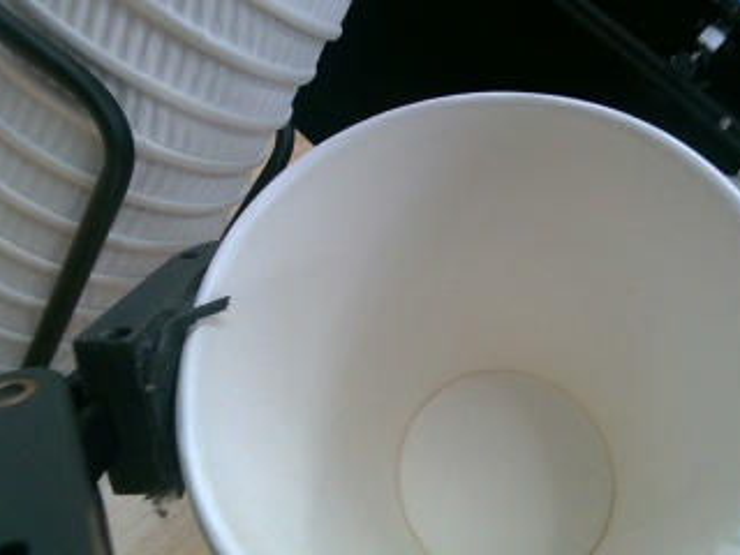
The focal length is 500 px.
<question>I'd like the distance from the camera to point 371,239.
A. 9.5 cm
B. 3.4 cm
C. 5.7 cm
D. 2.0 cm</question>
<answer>A</answer>
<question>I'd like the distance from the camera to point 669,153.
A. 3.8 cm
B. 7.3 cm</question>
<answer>B</answer>
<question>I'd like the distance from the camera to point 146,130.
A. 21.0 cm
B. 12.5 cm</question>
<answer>B</answer>
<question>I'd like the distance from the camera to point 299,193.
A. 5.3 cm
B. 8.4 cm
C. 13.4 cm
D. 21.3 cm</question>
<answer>B</answer>
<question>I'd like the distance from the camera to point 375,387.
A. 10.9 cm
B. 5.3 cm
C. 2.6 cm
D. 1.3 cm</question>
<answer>A</answer>
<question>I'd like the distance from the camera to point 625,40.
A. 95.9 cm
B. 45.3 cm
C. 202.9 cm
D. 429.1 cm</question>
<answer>A</answer>
